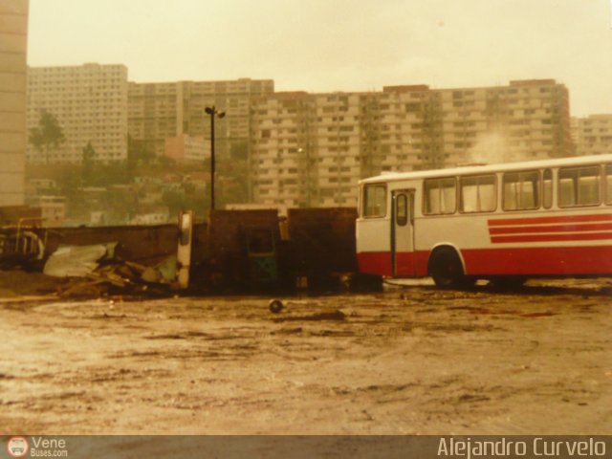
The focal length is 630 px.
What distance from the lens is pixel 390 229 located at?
15906 millimetres

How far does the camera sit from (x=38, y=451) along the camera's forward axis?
13.0 feet

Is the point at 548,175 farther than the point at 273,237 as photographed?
No

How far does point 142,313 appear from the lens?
464 inches

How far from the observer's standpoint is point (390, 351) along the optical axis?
7375 millimetres

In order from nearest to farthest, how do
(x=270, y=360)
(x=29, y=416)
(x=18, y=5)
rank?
(x=29, y=416)
(x=270, y=360)
(x=18, y=5)

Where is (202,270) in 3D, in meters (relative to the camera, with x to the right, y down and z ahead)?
(-2.99, 1.17, 18.00)

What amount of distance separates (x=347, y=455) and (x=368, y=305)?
8728mm

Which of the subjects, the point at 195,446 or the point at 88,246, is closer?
the point at 195,446

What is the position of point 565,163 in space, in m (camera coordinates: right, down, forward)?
(5.67, -1.45, 13.64)

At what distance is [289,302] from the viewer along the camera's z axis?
43.8 ft

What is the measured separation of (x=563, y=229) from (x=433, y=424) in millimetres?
10025

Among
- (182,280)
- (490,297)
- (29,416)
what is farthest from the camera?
(182,280)

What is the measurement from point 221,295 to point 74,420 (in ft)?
35.6

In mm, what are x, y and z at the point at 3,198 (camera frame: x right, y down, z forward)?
(-25284, -2596, 52219)

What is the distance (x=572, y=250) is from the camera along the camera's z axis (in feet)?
43.1

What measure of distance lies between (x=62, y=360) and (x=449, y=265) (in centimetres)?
1028

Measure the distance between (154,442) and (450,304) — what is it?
29.6ft

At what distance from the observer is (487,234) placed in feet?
47.3

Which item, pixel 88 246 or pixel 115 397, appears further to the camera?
pixel 88 246

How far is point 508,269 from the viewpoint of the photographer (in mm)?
14039

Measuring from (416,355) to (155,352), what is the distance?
3.07 m

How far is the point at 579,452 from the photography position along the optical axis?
396 cm
